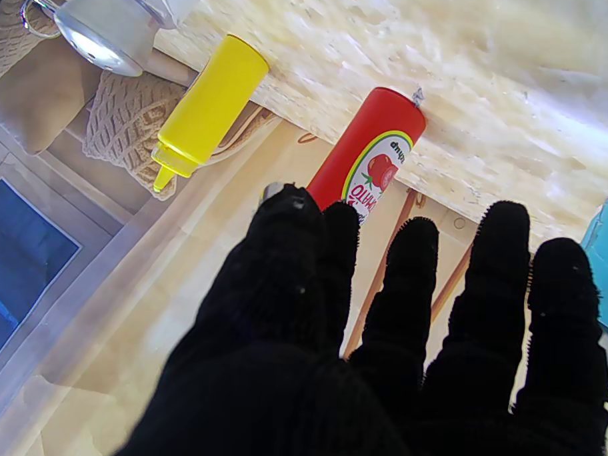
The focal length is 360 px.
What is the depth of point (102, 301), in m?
0.492
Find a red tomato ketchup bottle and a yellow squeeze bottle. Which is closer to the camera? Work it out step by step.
Red tomato ketchup bottle: pixel (356, 174), depth ≈ 23.6 cm
Yellow squeeze bottle: pixel (196, 127), depth ≈ 32.2 cm
Depths: 23.6 < 32.2
Closer: red tomato ketchup bottle
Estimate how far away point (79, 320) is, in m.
0.486
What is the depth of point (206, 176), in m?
0.521
